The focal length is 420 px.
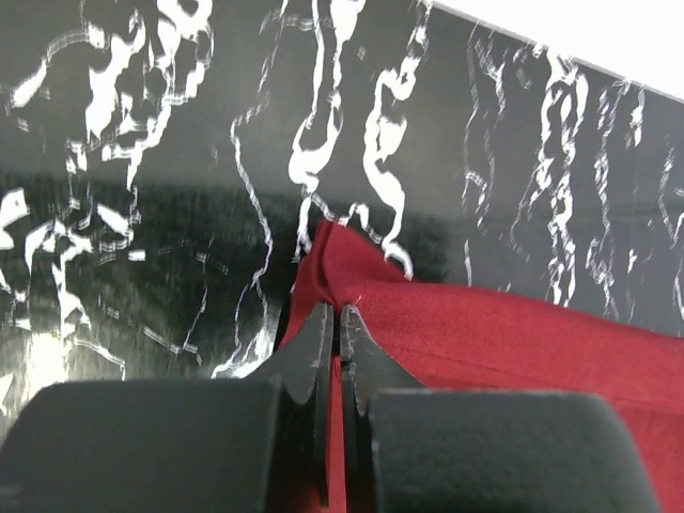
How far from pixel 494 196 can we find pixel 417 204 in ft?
0.18

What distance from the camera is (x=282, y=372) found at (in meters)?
0.09

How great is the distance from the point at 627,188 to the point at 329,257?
250mm

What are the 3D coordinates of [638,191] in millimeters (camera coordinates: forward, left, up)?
(311, -223, 52)

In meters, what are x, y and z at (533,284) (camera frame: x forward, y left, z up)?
(0.268, -0.123, -0.016)

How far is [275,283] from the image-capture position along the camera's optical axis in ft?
0.64

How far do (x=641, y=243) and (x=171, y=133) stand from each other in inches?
13.16

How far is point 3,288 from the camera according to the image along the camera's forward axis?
153mm

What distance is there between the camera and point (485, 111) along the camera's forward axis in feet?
0.81

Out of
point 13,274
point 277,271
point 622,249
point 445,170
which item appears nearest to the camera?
point 13,274

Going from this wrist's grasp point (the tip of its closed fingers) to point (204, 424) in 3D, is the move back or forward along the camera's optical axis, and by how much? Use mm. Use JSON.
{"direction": "back", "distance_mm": 117}

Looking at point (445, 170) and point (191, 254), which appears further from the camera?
point (445, 170)

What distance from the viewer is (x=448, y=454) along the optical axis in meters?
0.03

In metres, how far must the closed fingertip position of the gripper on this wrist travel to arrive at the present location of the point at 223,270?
0.07

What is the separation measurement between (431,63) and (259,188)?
12.1 centimetres

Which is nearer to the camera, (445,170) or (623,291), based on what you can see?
(445,170)

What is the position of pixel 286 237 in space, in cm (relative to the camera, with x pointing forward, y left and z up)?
(19.7, 2.7, 1.1)

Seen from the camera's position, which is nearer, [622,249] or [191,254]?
[191,254]

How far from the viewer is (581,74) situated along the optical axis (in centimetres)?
28.0

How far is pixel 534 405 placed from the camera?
33 millimetres

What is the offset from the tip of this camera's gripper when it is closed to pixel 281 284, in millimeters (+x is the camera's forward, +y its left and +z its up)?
(48, 27, 8)

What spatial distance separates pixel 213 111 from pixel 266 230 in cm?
5.7

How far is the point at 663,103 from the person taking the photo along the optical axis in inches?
12.59

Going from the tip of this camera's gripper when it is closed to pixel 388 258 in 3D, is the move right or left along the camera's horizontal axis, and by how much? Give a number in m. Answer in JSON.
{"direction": "right", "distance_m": 0.026}

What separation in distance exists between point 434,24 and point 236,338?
7.76 inches

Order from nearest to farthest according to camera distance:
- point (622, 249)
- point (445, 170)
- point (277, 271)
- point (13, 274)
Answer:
point (13, 274), point (277, 271), point (445, 170), point (622, 249)

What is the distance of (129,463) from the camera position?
0.03m
